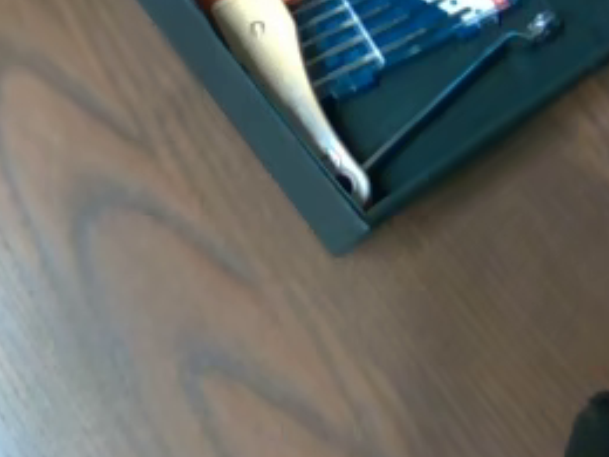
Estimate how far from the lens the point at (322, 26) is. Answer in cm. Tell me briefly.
40.2 cm or so.

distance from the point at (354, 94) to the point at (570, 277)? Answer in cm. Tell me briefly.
13.8 cm or so.

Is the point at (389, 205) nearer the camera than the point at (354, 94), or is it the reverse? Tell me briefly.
It's the point at (389, 205).

